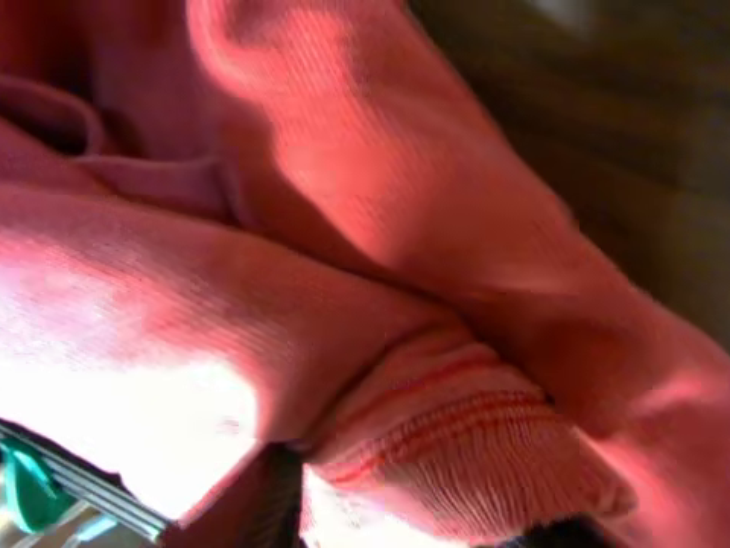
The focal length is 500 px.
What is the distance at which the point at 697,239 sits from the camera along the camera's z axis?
0.076 meters

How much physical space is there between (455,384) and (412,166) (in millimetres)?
30

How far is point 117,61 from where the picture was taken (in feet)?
0.276

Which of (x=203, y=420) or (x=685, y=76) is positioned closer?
(x=685, y=76)

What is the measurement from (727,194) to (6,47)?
0.117 metres

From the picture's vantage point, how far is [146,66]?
0.082 meters

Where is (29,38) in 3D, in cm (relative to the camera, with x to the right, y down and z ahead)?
(-5.7, -4.0, 8.4)

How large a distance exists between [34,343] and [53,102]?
0.132 ft

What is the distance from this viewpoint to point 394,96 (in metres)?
0.065

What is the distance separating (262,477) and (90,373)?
0.034 meters

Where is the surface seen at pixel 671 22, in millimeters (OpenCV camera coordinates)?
(39, -32, 61)

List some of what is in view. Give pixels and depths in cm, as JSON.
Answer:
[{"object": "ribbed hem", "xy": [484, 442], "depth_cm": 6.5}]

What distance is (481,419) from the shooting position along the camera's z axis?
0.216ft

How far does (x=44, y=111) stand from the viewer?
0.085 meters

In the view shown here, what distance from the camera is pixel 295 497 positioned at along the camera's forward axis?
69 mm

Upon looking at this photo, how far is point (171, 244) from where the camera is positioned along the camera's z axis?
7.1cm
